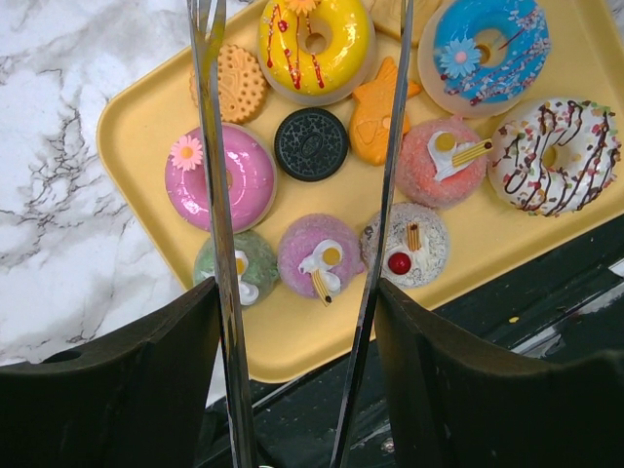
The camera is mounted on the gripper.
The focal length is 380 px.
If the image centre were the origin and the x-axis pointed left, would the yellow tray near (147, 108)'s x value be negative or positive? Positive
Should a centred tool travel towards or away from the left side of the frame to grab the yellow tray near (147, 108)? Towards
